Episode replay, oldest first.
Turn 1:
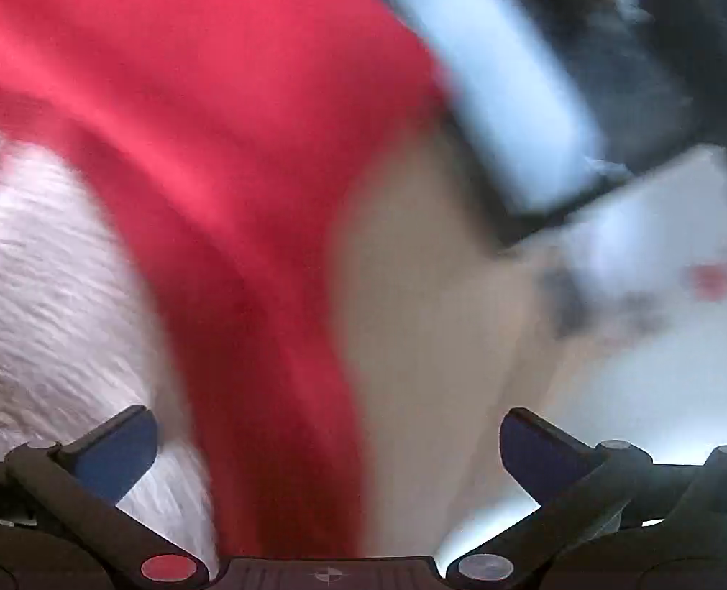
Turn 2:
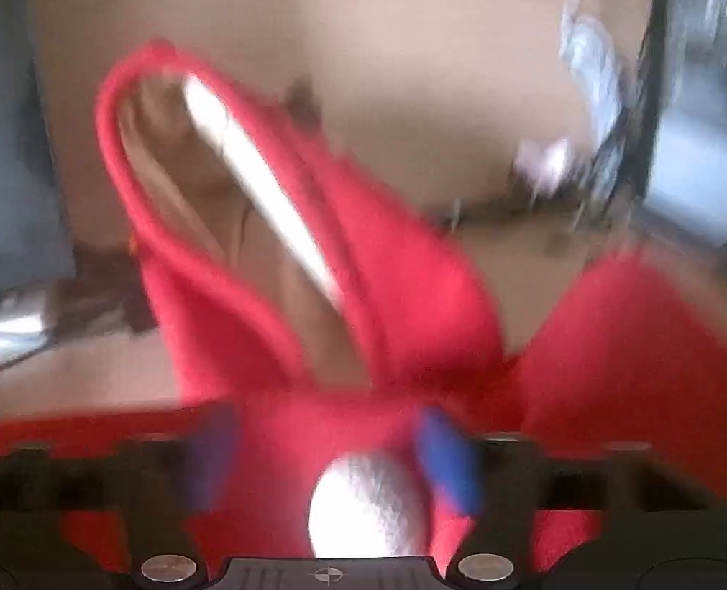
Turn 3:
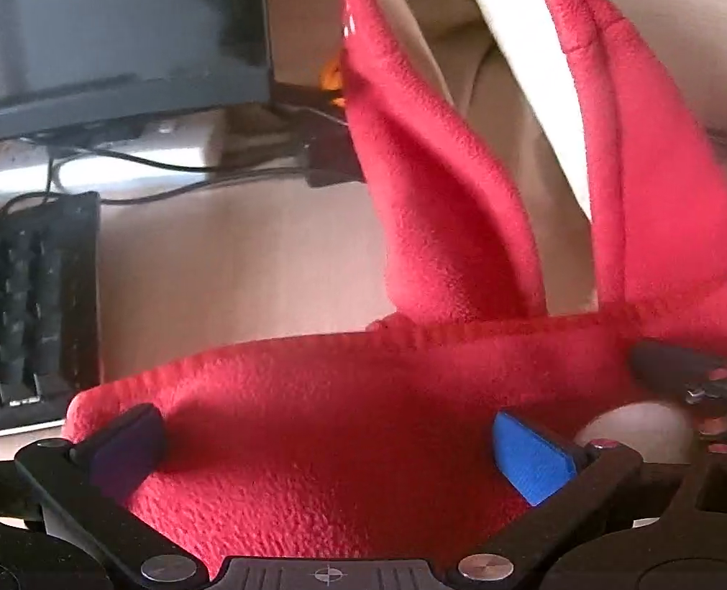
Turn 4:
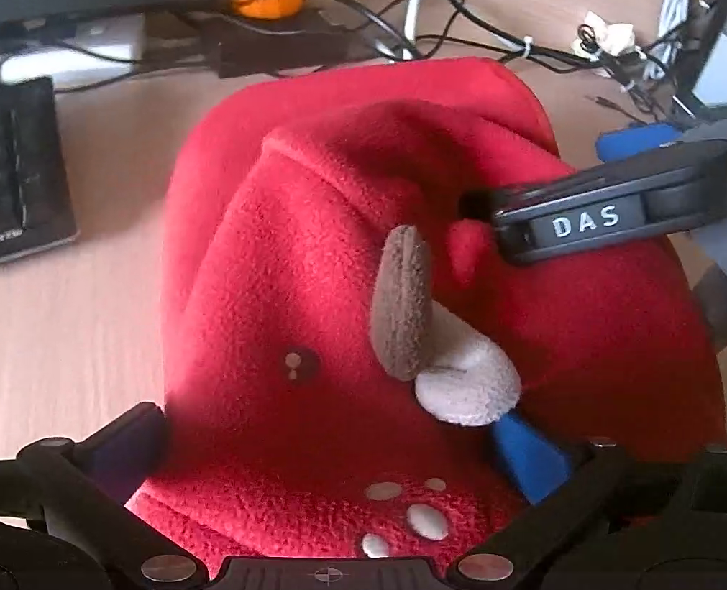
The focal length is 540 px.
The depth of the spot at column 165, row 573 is 5.9cm.
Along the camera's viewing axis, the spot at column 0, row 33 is 29.5cm out.
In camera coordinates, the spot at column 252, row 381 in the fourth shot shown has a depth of 13.2cm.
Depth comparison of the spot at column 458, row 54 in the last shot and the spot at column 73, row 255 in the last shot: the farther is the spot at column 458, row 54 in the last shot.
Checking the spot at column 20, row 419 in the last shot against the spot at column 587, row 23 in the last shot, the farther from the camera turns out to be the spot at column 587, row 23 in the last shot.
